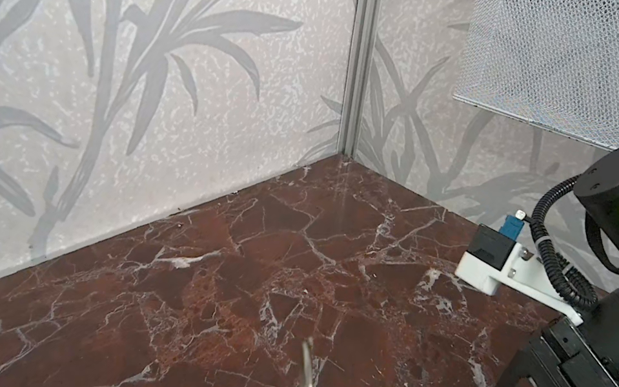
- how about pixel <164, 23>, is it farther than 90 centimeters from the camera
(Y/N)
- N
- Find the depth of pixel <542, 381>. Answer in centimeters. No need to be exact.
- 29 centimeters or so.
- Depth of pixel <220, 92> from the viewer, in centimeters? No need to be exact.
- About 69 centimeters.
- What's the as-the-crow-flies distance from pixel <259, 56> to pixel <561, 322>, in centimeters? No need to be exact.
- That's roughly 58 centimeters.
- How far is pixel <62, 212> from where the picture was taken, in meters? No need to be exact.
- Around 0.58 meters.
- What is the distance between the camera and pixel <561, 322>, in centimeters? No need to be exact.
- Its depth is about 29 centimeters.
